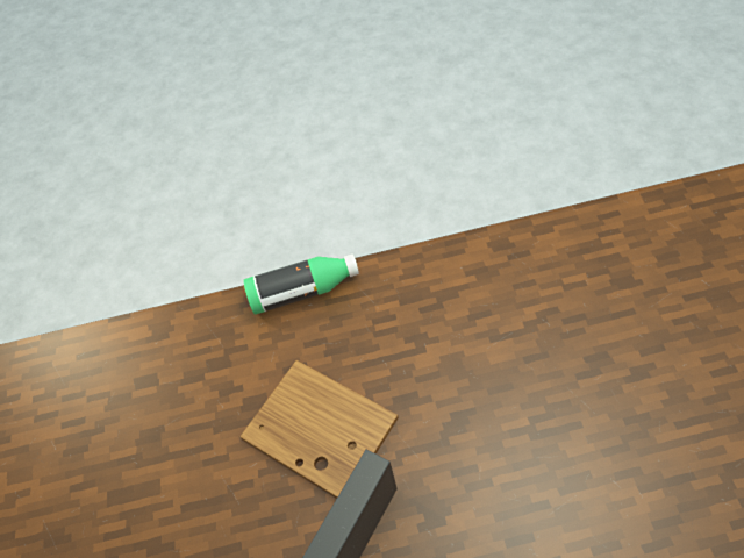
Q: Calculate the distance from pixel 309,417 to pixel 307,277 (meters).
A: 0.194
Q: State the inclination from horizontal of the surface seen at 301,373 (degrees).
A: 0
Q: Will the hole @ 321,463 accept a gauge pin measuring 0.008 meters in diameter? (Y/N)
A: Y
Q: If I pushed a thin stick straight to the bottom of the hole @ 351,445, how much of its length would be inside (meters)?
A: 0.010
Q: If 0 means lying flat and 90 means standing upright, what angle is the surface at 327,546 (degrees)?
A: 0
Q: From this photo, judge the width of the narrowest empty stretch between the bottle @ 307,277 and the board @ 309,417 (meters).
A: 0.086
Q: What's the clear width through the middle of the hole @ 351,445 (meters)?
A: 0.012
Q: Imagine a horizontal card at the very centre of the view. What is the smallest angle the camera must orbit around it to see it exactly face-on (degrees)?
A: 35
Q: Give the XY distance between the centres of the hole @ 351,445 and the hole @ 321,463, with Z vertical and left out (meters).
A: 0.043
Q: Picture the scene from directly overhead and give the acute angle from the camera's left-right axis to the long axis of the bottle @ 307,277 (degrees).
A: 17
